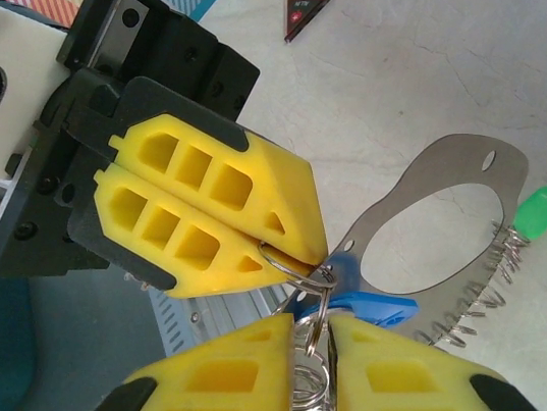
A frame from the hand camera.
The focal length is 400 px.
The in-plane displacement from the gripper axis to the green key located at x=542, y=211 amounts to 148 millimetres right and 55 millimetres down.
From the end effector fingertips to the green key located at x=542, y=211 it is 219 millimetres.
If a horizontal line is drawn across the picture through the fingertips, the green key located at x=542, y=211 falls above it.
